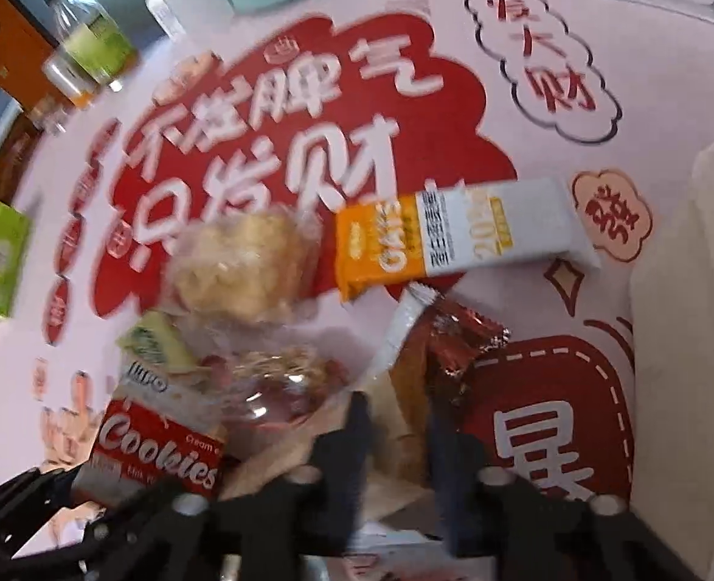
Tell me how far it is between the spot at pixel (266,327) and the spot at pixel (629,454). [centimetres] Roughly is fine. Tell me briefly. Roughly 19 cm in a straight line.
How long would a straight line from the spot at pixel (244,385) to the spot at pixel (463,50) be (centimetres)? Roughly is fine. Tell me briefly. Roughly 26 cm in a straight line.
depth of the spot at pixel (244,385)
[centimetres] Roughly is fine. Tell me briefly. About 17 cm from the camera.
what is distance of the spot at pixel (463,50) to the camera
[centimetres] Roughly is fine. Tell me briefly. Roughly 23 cm.
